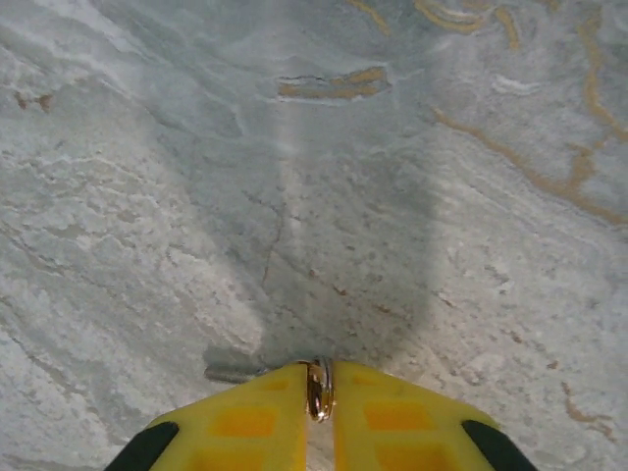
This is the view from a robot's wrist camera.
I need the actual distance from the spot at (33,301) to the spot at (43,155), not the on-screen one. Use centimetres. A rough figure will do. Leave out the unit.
4
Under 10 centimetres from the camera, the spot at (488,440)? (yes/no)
Yes
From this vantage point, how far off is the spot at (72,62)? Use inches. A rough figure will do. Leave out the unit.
4
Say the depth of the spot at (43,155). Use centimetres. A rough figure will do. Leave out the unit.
10
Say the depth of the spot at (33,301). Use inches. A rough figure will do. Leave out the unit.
4
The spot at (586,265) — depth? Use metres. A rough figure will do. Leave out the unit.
0.08
